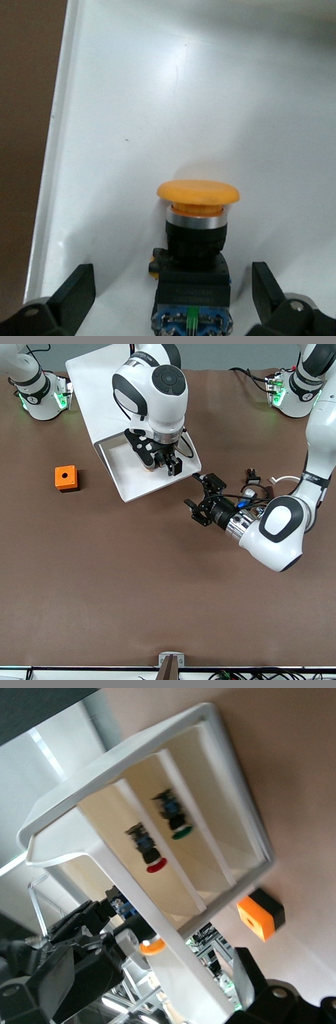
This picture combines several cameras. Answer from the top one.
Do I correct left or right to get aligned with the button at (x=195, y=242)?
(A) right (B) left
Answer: A
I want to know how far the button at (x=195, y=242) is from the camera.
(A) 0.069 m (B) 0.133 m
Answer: B
